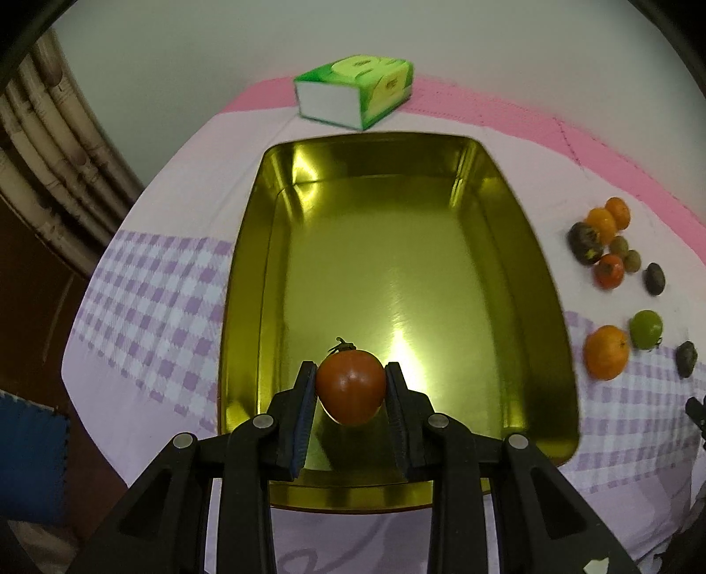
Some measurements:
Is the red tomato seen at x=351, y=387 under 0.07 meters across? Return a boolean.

true

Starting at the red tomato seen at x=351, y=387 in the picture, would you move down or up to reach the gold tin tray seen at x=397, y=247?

up

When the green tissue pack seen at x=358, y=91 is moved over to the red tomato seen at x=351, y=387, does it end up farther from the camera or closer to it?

closer

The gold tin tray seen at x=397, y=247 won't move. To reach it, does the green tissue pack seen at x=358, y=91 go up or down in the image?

down

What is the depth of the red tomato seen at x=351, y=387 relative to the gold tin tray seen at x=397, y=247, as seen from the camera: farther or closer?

closer

